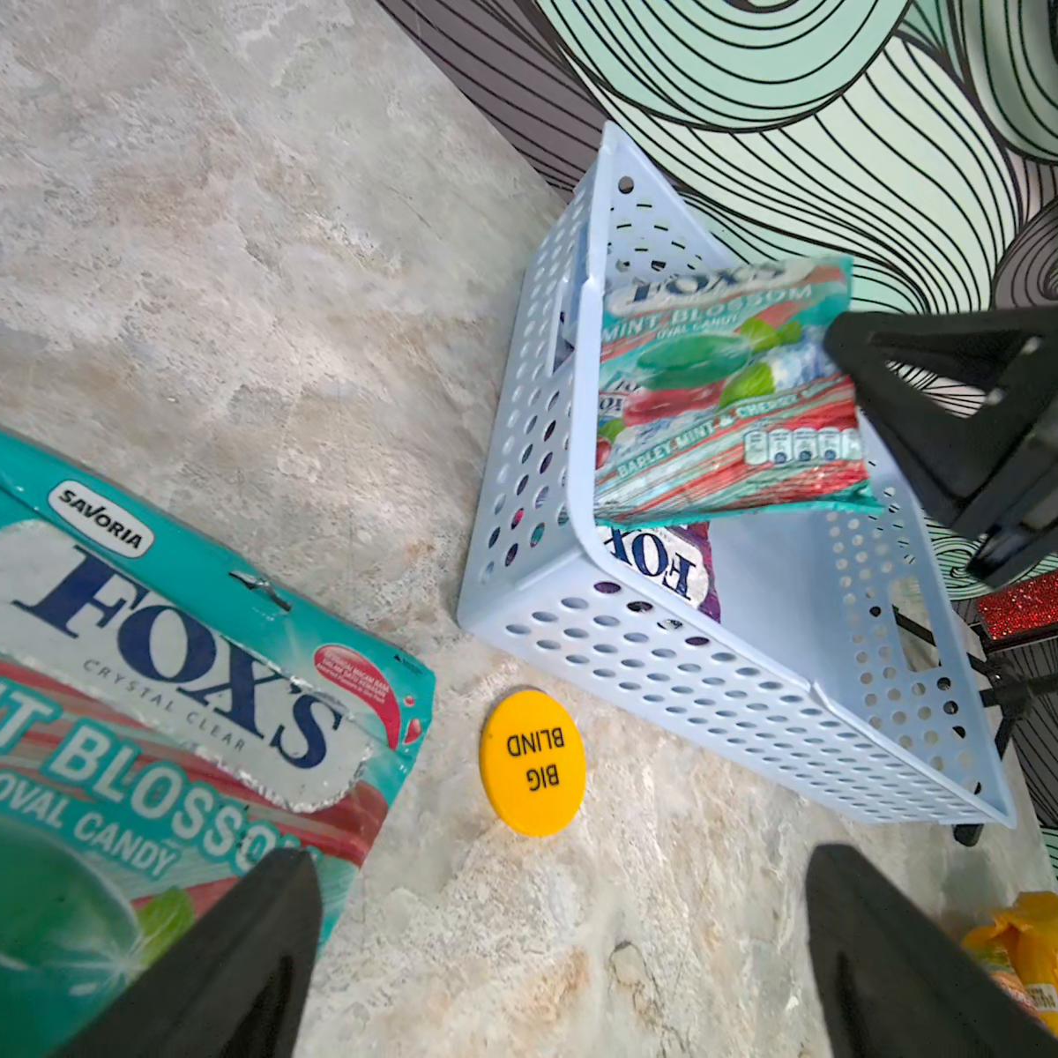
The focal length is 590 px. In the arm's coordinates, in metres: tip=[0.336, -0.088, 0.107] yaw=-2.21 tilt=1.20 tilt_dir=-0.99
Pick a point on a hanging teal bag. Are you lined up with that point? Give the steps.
Hanging teal bag: at (723, 393)
Spot straight below the gripper: (309, 912)
Gap right in the image ≈ 0.092 m
Gap up in the image ≈ 0.171 m
Image right, in the arm's axes = (cos(yaw), sin(yaw)) = (cos(-2.21), sin(-2.21)) = (-0.597, -0.803)
Image up, in the arm's axes = (-sin(yaw), cos(yaw)) = (0.803, -0.597)
Move = gap right · image right + gap up · image up = 0.092 · (-0.597, -0.803) + 0.171 · (0.803, -0.597) = (0.082, -0.176) m
Target = tip + move = (0.336, -0.088) + (0.082, -0.176) = (0.418, -0.264) m
Length of the move = √(0.082² + (-0.176)²) = 0.194 m
Lined up (within 0.02 m)? 0.194 ≥ 0.02, so no
